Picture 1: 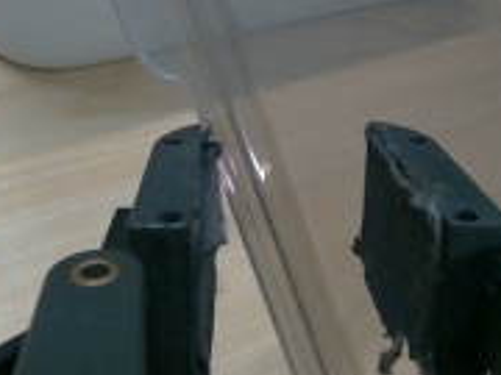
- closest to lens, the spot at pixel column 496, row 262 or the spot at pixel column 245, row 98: The spot at pixel column 496, row 262
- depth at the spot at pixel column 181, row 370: 78 millimeters
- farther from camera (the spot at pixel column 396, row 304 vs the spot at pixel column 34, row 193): The spot at pixel column 34, row 193
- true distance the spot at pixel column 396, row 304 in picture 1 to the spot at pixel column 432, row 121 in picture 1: 127 millimeters
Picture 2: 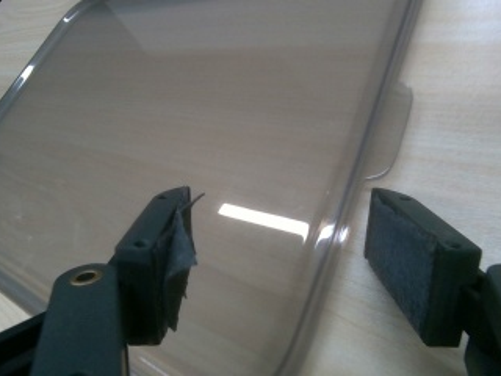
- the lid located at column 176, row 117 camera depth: 198 millimeters
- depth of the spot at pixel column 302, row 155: 152 millimeters
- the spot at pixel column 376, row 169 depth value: 135 millimeters
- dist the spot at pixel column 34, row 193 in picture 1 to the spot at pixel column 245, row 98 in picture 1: 108 millimeters
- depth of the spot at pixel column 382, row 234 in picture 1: 96 millimeters
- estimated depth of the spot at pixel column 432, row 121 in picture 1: 205 millimeters
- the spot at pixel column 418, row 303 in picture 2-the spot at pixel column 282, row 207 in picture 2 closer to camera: The spot at pixel column 418, row 303 in picture 2
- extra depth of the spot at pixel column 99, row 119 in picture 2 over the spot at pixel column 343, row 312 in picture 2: 114 millimeters
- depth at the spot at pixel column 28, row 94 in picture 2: 291 millimeters
